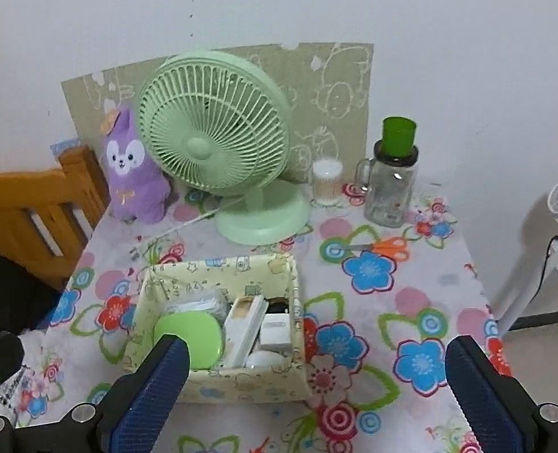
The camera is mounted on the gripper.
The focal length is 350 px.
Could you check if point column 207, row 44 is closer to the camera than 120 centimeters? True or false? true
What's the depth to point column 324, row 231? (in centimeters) Measured from the camera, point column 324, row 231 is 60.0 centimeters away.
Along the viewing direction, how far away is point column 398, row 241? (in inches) From the lens, point column 398, row 241 is about 22.3 inches away.
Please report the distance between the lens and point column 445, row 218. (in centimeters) The camera sees point column 445, row 218 at a depth of 59.9 centimeters.
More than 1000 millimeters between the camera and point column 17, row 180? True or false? false
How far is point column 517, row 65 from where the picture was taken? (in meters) Measured from the camera, point column 517, row 65 is 0.494 meters away.
